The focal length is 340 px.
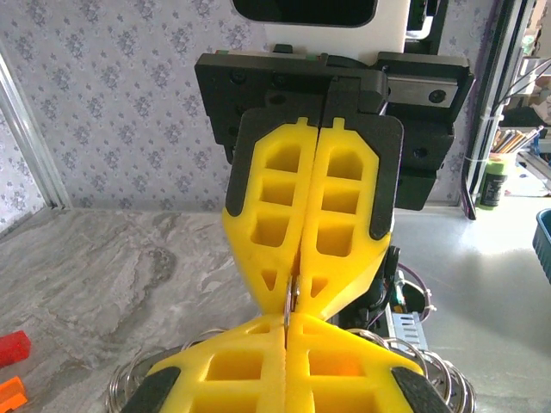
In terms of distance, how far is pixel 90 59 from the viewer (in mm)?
715

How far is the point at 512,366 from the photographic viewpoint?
0.431m

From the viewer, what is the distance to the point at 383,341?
0.455 m

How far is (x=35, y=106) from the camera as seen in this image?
78.3cm

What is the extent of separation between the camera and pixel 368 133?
0.107 m

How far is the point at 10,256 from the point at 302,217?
2.625ft

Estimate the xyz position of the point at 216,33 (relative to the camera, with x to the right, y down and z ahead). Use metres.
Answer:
(-0.124, -0.342, 0.660)

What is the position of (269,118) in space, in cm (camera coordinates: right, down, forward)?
(-0.3, -3.0, 11.2)

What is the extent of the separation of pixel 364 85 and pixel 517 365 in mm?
490

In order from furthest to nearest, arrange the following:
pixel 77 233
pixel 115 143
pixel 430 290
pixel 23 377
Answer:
1. pixel 115 143
2. pixel 77 233
3. pixel 430 290
4. pixel 23 377

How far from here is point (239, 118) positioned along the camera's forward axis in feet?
0.455

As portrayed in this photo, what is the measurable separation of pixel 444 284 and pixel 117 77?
2.519 feet

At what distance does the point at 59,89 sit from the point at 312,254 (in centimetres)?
87.7

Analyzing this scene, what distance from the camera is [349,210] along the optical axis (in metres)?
0.107

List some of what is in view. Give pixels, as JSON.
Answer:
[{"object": "thin silver metal keyring", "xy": [291, 298]}]

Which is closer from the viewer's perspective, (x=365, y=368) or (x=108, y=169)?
(x=365, y=368)

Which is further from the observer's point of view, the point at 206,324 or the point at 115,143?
the point at 115,143

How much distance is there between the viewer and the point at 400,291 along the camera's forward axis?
0.551 m
